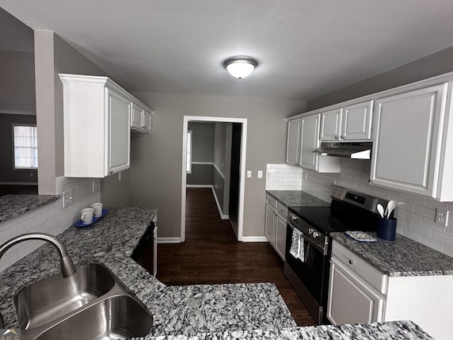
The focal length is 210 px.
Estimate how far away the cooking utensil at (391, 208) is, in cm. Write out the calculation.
Edges: (395, 201), (385, 218)
Physical size ≈ 16.4 cm
Size in the image = √((395 - 385)² + (218 - 201)²) = 20 px
Distance = focal length · physical size / size in the image = 210 · 16.4 / 20 = 172.2 cm
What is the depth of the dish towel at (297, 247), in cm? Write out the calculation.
Edges: (295, 228), (297, 258)
Physical size ≈ 34.3 cm
Size in the image = √((297 - 295)² + (258 - 228)²) = 30 px
Distance = focal length · physical size / size in the image = 210 · 34.3 / 30 = 240.1 cm
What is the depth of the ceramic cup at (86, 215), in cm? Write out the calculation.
Edges: (87, 207), (87, 224)
Physical size ≈ 15.4 cm
Size in the image = 224 - 207 = 17 px
Distance = focal length · physical size / size in the image = 210 · 15.4 / 17 = 190.2 cm
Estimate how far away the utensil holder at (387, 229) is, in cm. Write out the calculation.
Edges: (386, 218), (386, 240)
Physical size ≈ 18.9 cm
Size in the image = 240 - 218 = 22 px
Distance = focal length · physical size / size in the image = 210 · 18.9 / 22 = 180.4 cm
